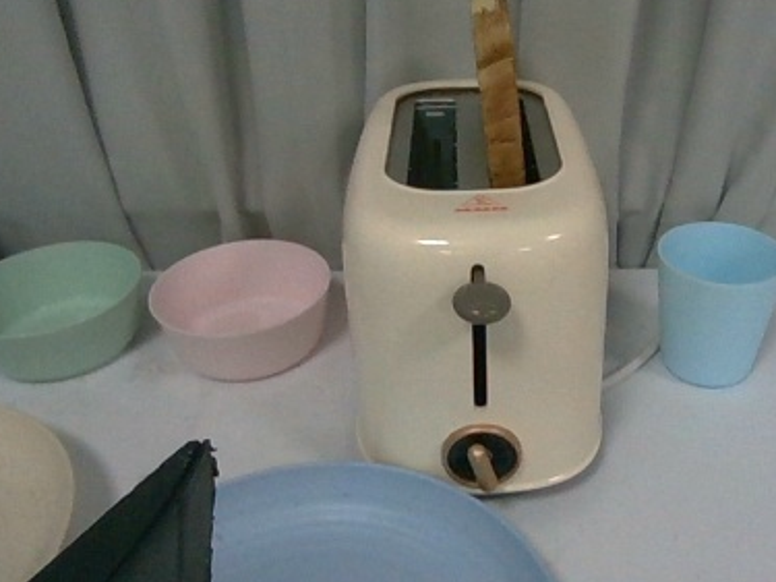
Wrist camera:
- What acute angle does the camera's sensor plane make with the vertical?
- approximately 33°
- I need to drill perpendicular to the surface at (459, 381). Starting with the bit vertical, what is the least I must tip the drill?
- approximately 90°
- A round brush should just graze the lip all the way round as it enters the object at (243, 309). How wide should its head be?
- approximately 11 cm
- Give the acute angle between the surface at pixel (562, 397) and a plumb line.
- approximately 1°
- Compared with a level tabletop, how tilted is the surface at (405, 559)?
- approximately 3°
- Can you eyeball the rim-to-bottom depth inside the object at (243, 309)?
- approximately 4 cm
